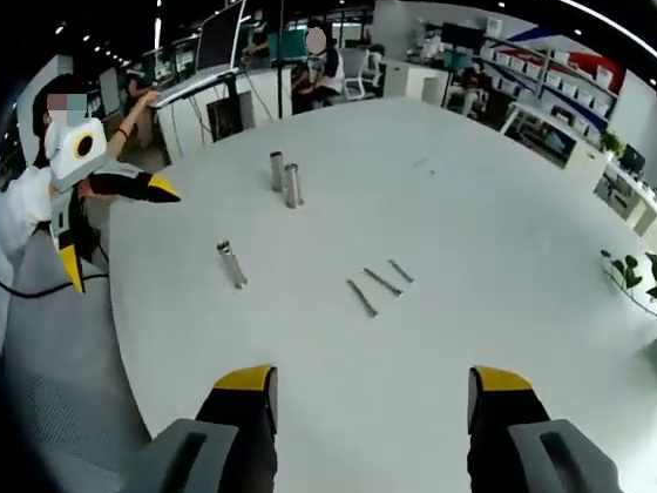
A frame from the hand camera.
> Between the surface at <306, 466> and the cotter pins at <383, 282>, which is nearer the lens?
The surface at <306, 466>
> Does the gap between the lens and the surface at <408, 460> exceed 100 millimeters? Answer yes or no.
Yes
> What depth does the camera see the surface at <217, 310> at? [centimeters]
About 25.0 centimeters
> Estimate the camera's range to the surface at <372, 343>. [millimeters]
About 222 millimeters
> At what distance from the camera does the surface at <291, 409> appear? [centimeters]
About 18.1 centimeters
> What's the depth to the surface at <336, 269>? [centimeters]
About 28.5 centimeters
